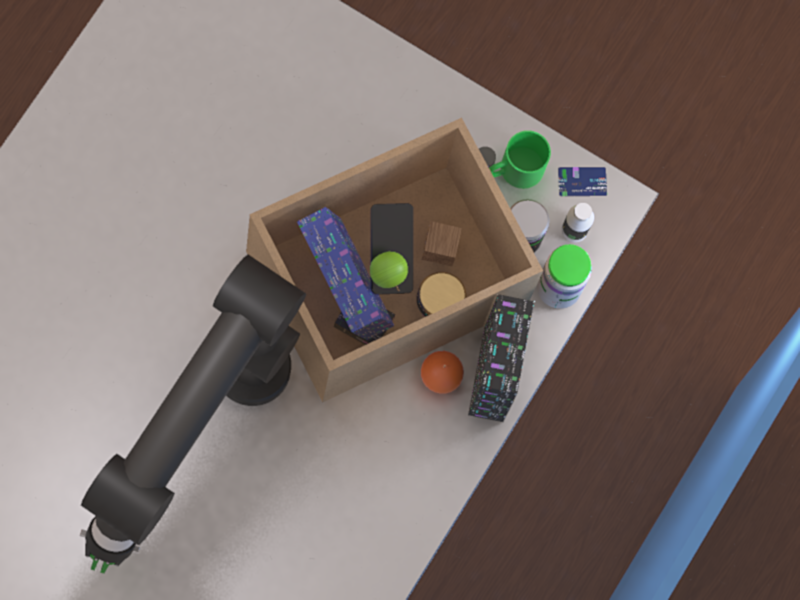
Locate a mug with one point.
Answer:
(524, 160)

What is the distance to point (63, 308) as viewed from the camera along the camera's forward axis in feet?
16.345

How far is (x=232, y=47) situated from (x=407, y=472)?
2.714 feet

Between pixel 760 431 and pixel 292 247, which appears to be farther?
pixel 292 247

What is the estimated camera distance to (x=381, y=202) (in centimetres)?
507.6

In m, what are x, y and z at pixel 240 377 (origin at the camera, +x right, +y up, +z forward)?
(-0.271, -0.132, 4.902)

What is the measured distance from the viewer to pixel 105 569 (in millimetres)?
4737

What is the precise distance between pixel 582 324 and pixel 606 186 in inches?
30.14

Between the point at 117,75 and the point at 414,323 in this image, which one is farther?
the point at 117,75

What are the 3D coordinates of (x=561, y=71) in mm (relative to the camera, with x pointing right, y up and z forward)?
(335, 473, 5986)

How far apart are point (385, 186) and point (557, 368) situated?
925 millimetres

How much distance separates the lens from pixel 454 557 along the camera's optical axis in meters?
5.693

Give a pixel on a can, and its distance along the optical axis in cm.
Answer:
[439, 292], 500.3 cm

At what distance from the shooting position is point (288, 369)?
16.234 ft

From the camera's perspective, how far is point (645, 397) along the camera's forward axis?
5.812 m

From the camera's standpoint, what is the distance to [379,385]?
196.43 inches

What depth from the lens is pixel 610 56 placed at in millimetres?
6004

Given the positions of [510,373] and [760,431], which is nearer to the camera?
[760,431]

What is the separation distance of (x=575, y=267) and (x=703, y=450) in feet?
2.629
